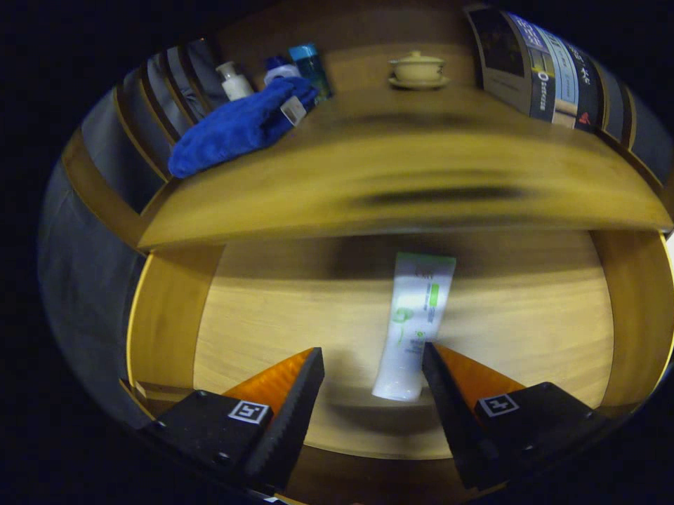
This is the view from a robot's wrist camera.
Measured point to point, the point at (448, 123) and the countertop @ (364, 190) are 10.8 cm apart.
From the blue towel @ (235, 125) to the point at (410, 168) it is 16.7 cm.
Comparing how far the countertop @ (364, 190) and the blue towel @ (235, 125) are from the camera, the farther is the blue towel.
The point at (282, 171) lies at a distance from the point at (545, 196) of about 15.9 cm.
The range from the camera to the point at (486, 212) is 8.1 cm.
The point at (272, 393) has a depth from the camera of 8.4 cm.
